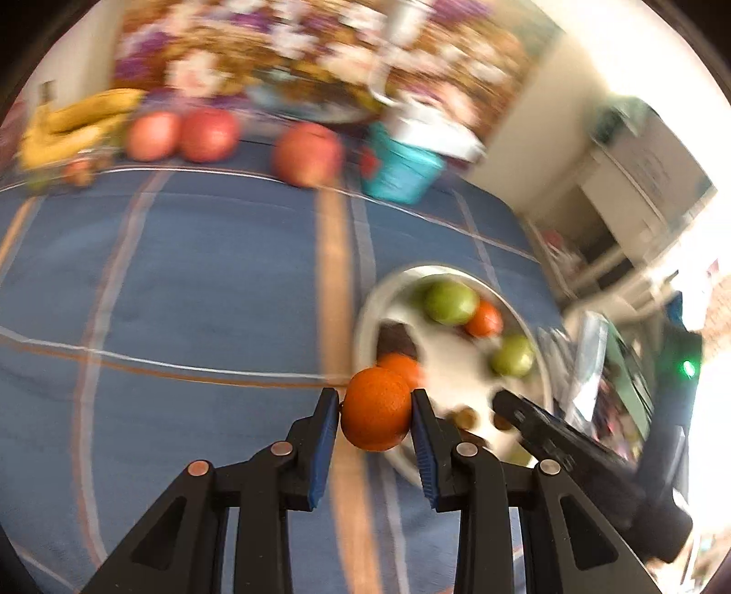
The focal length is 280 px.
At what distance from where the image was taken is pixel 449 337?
0.927ft

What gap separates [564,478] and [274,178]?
347 mm

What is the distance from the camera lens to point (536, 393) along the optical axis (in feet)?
0.90

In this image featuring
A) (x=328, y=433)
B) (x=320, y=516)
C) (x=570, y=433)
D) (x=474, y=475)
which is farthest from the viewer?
(x=320, y=516)

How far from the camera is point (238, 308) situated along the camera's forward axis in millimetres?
203

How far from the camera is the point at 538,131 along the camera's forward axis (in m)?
0.38

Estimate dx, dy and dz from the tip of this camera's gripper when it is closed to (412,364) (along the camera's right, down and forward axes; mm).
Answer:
(29, -5, 58)

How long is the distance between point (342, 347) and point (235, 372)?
0.288 feet

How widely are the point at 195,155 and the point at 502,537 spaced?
14.84 inches

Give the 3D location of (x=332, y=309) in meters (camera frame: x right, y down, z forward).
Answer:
(-0.031, -0.010, 0.236)

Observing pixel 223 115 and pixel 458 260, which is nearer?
pixel 223 115

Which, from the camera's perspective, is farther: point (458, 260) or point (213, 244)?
point (458, 260)

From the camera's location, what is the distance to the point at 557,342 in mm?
354

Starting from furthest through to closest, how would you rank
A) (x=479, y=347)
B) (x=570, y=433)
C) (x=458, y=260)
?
(x=458, y=260) → (x=479, y=347) → (x=570, y=433)

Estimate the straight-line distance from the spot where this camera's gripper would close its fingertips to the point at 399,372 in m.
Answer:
0.06

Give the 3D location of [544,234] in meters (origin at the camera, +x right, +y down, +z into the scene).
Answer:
(0.400, -0.199, 0.531)

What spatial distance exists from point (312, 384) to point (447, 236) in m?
0.27

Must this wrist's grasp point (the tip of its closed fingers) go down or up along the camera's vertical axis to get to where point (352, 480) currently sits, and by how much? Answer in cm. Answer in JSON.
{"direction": "down", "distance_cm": 8.2}

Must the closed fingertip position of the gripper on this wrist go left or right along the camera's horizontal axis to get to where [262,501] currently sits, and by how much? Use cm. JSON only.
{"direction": "left", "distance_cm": 2.5}

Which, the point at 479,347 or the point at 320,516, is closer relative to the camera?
the point at 320,516

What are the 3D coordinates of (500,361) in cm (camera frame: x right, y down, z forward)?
(14.0, 4.3, 27.8)

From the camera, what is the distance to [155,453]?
0.13 meters

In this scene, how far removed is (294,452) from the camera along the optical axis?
74 millimetres

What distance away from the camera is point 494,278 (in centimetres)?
36.9

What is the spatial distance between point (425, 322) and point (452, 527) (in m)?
0.20

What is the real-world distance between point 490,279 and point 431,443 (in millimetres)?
334

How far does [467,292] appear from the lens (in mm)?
271
